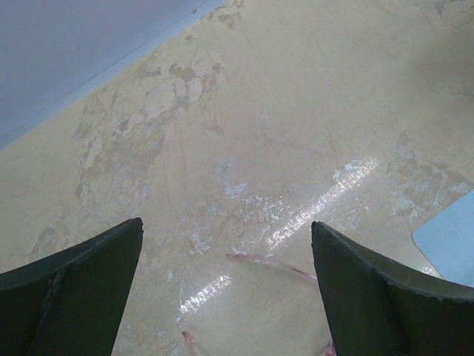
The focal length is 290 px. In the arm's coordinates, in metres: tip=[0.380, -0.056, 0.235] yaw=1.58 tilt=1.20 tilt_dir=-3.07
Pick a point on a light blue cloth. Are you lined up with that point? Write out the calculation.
Light blue cloth: at (445, 237)
Where the gripper would land if lowered vertically: (259, 263)
Error right in the picture ≈ 0.222 m
Error up in the picture ≈ 0.026 m
Picture right, in the arm's axes = (cos(yaw), sin(yaw)) = (cos(1.58), sin(1.58)) = (-0.009, 1.000)
Picture up, in the arm's axes = (-sin(yaw), cos(yaw)) = (-1.000, -0.009)
Move = error right · picture right + error up · picture up = 0.222 · (-0.009, 1.000) + 0.026 · (-1.000, -0.009) = (-0.028, 0.222) m
Target = tip + move = (0.380, -0.056) + (-0.028, 0.222) = (0.352, 0.166) m
Length of the move = √((-0.028)² + 0.222²) = 0.224 m
Lined up (within 0.02 m)? 0.224 ≥ 0.02, so no
